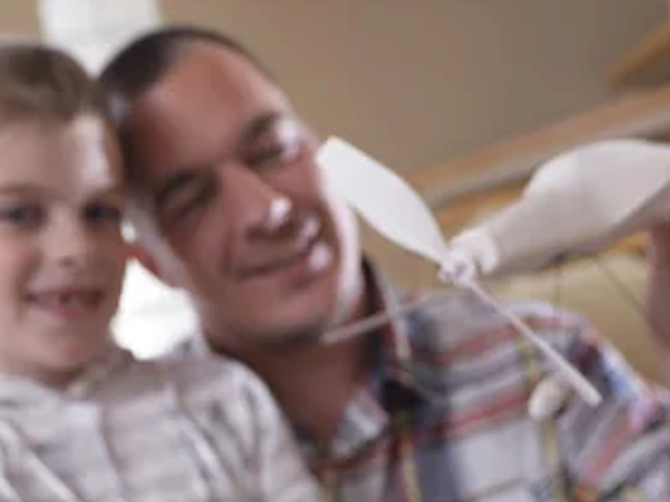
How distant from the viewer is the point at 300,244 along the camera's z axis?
65 cm

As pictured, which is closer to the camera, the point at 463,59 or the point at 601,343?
the point at 601,343

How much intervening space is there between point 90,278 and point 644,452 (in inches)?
15.1

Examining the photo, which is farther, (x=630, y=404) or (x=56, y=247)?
(x=630, y=404)

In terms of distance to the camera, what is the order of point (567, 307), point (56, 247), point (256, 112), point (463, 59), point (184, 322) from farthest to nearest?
1. point (463, 59)
2. point (184, 322)
3. point (567, 307)
4. point (256, 112)
5. point (56, 247)

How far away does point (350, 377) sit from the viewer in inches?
29.8

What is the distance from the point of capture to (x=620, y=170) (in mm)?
388

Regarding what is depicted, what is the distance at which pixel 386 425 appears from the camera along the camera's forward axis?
732mm

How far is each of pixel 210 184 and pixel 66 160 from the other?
107 millimetres

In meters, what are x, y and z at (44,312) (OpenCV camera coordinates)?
(-0.13, 0.03, 0.51)

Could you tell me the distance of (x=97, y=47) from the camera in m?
2.61

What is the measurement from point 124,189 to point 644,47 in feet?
5.91

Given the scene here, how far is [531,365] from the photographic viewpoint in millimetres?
741

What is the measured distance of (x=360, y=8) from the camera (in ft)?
8.53

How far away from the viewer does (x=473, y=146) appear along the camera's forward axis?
8.48 ft

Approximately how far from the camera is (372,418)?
2.37 ft

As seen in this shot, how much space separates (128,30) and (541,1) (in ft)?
2.99

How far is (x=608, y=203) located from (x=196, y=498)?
0.24 metres

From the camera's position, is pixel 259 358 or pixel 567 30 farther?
pixel 567 30

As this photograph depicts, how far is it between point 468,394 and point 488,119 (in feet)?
6.28

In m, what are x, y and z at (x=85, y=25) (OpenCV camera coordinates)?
(-0.55, -0.49, 2.63)

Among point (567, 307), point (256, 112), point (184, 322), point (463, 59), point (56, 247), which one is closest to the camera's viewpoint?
point (56, 247)

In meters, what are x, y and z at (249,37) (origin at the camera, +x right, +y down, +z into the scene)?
(-0.18, -0.45, 2.55)
